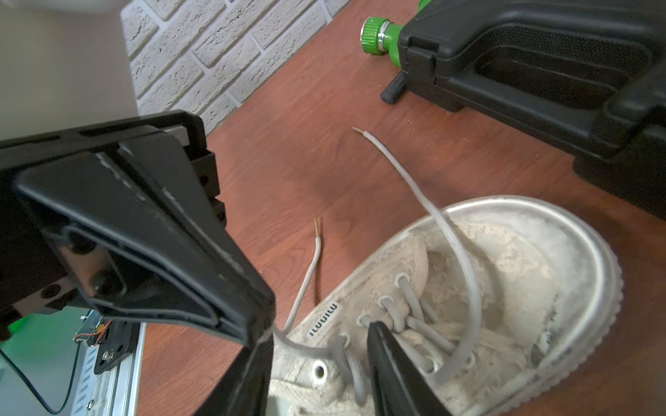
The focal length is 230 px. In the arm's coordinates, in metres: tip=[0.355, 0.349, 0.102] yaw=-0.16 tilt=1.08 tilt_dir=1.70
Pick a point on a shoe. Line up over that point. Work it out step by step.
Shoe: at (546, 291)
Going straight down, the gripper lands at: (343, 340)
Error right in the image ≈ 0.086 m
Error up in the image ≈ 0.017 m
Image right, in the arm's axes = (cos(yaw), sin(yaw)) = (cos(-0.16), sin(-0.16)) = (0.987, -0.159)
Image up, in the arm's axes = (-sin(yaw), cos(yaw)) = (0.159, 0.987)
Move = error right × image right + error up × image up = 0.086 × (0.987, -0.159) + 0.017 × (0.159, 0.987) = (0.088, 0.003) m
Target = tip + move = (0.355, 0.349) + (0.088, 0.003) = (0.443, 0.352) m
Distance to move = √(0.088² + 0.003²) = 0.088 m
Lined up to begin with (within 0.02 m)? 0.088 ≥ 0.02, so no
